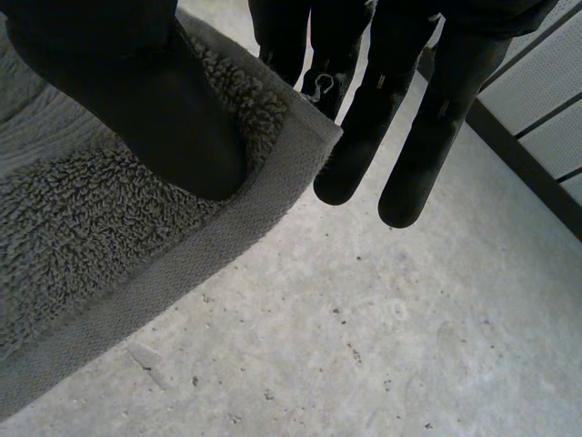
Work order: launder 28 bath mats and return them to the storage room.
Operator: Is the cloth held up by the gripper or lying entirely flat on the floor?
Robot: The cloth is held up by the gripper.
Operator: Give me the depth of the dark skirting strip located at (x=518, y=162).
Robot: 1.67 metres
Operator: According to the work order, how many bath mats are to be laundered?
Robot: 28 bath mats
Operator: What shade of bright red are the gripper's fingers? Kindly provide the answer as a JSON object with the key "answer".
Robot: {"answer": "The gripper's fingers are not bright red; they are black."}
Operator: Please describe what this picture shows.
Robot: The picture shows black robotic fingers beside a grey cloth with a woven border, above a pale, speckled floor.
Operator: What is the depth separation between the surface at (x=535, y=91) and the surface at (x=580, y=241), the farther of the two?
Robot: 0.28 metres
